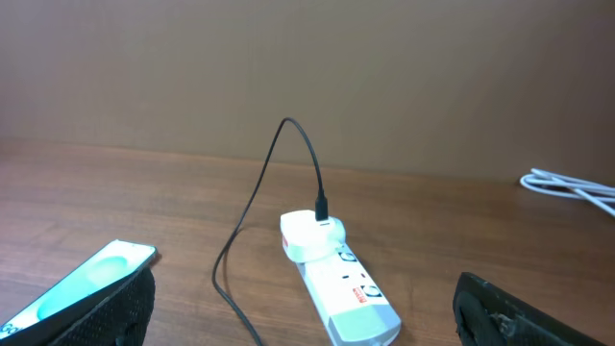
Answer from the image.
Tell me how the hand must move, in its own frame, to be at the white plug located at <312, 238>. Right 0.8 cm, down 13.5 cm, forward 20.6 cm
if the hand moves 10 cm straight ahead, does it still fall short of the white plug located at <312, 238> Yes
